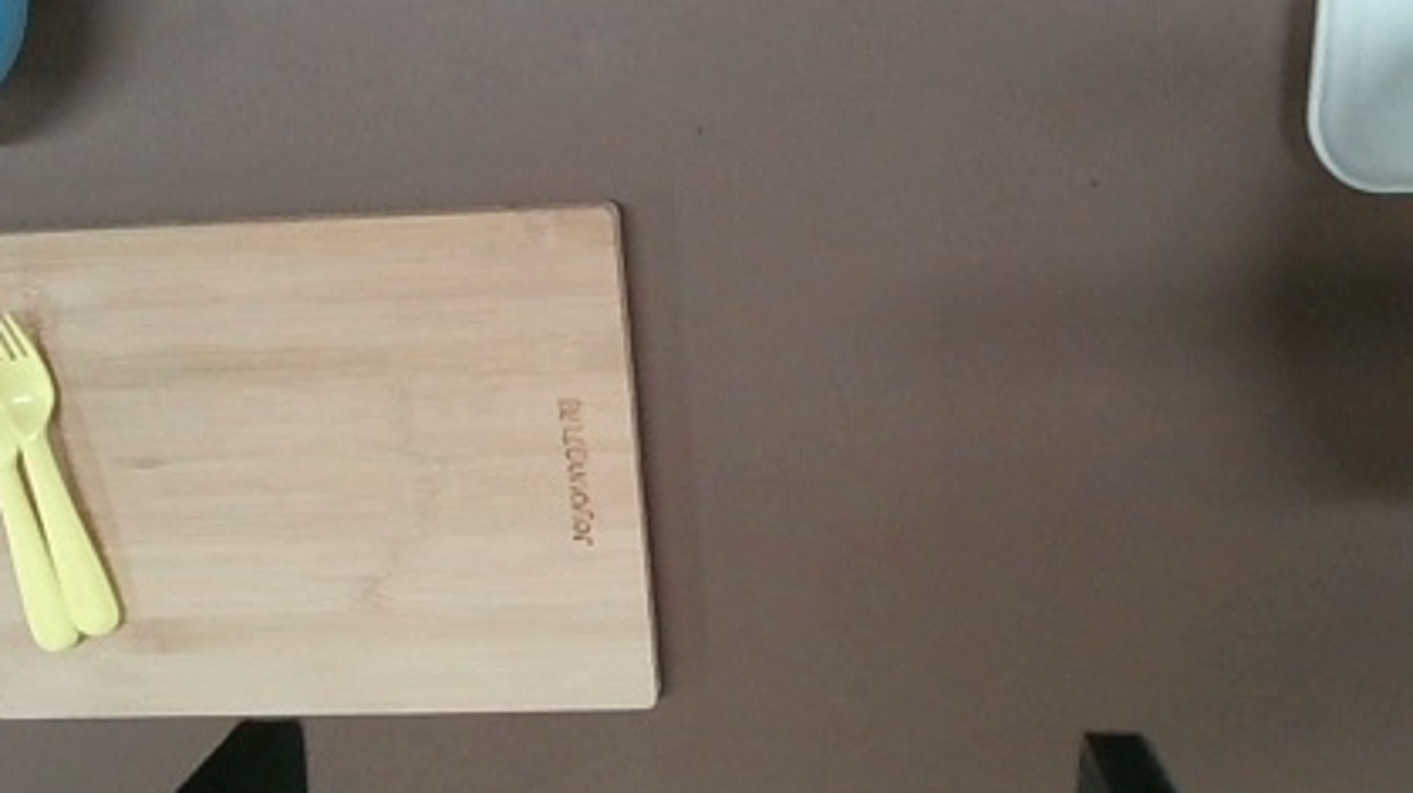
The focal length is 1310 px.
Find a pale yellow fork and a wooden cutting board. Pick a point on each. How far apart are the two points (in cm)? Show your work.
Pale yellow fork: at (18, 372), depth ≈ 57.4 cm
Wooden cutting board: at (349, 433), depth ≈ 58.3 cm
Offset in the image plane ≈ 14.7 cm
Depth offset = 58.3 - 57.4 = 0.9 cm
Distance = √(offset in the image plane² + depth offset²) = √(14.7² + 0.9²) = 14.7 cm
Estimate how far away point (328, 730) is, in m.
0.637
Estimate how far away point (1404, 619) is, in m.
0.597
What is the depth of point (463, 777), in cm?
64.2
